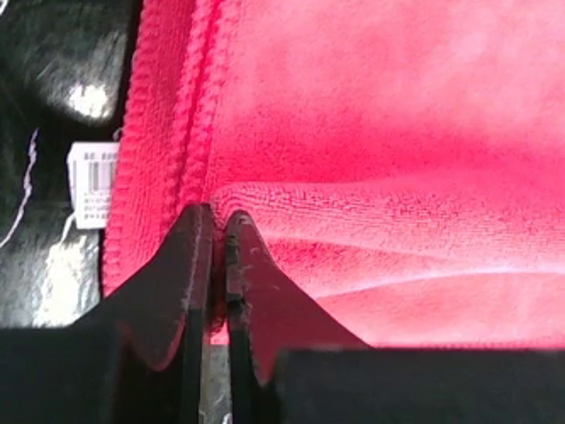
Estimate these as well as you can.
How much further from the lens than pixel (326, 248) is pixel (413, 141)? (Unit: inches)
1.4 inches
Estimate the real-world distance between pixel (177, 134) and pixel (107, 224). (Unit: inches)
1.6 inches
i need the depth for pixel (177, 134)
(Unit: inches)
6.4 inches
How far away does pixel (97, 206) sit from the point where this was shot? (Unit: inches)
7.4 inches
From pixel (374, 250), how far is pixel (413, 141)? (Unit: inches)
2.0 inches
What's the distance from my viewpoint to pixel (107, 224)? (Unit: inches)
7.3 inches
